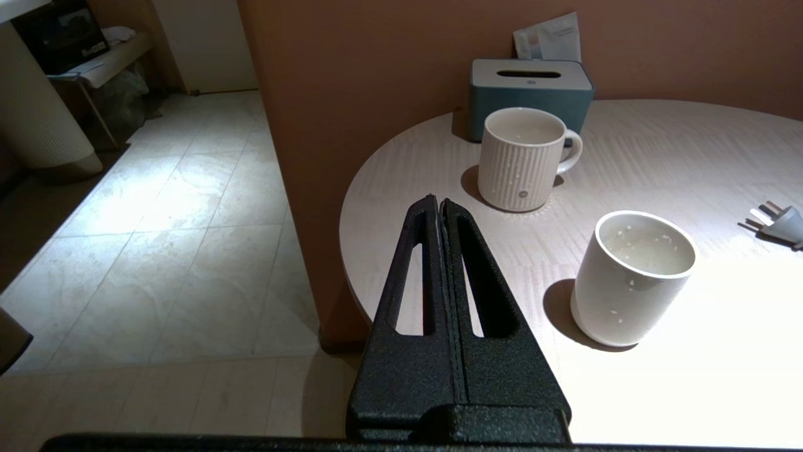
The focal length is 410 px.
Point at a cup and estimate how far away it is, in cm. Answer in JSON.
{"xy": [633, 275], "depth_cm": 29.4}
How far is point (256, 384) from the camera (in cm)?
112.1
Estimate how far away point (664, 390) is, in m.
0.327
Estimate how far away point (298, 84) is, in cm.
71.0
